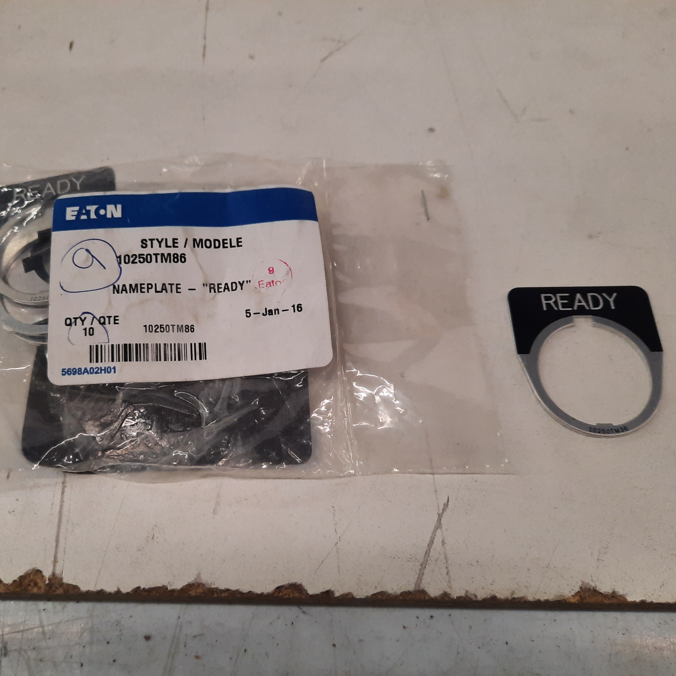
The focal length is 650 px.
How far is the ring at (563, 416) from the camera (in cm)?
17.5
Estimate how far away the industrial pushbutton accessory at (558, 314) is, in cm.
17.7
